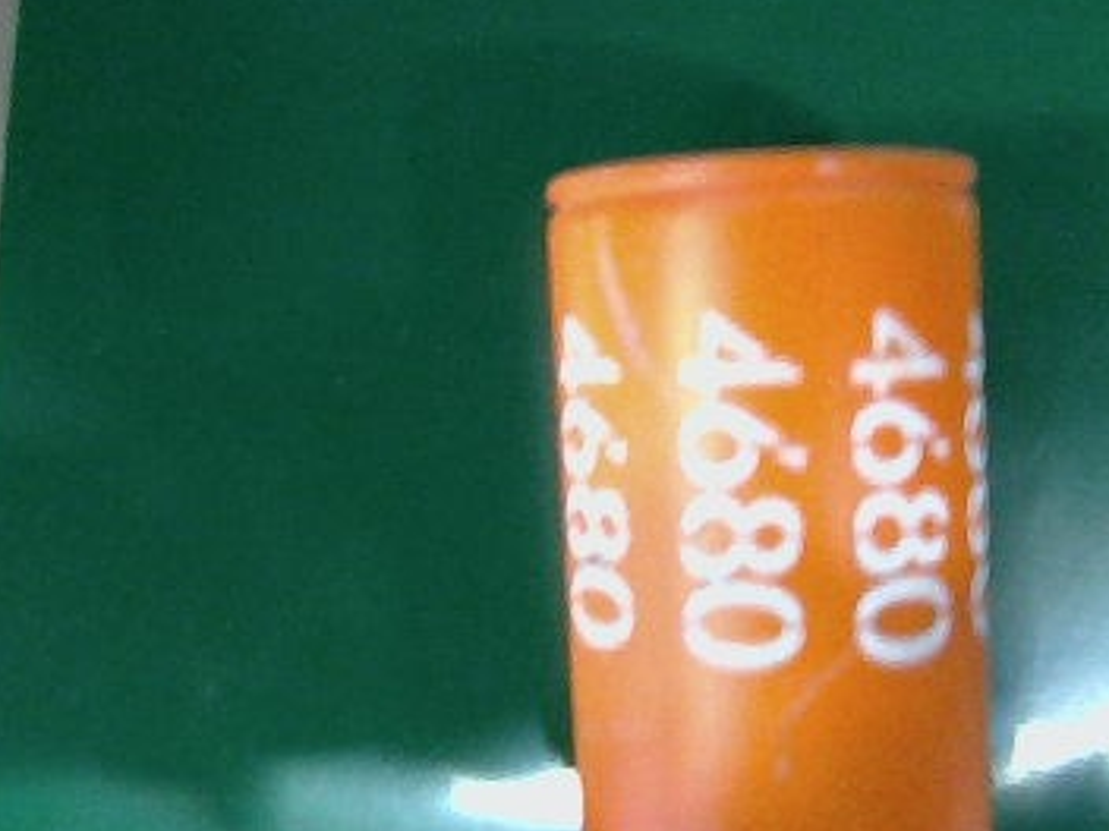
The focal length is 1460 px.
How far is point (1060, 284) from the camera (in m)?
0.181
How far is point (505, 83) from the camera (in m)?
0.174
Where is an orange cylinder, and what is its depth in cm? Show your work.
Position in the image: (764, 310)
Endpoints: (567, 561), (983, 541)
Apparent span = sqrt((983 - 567)**2 + (561 - 541)**2) = 416 px
Physical span ~ 4.1 cm
Distance from the camera = focal length * physical span / apparent span = 1460 * 4.1 / 416 = 14.4 cm
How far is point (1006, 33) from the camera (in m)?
0.177
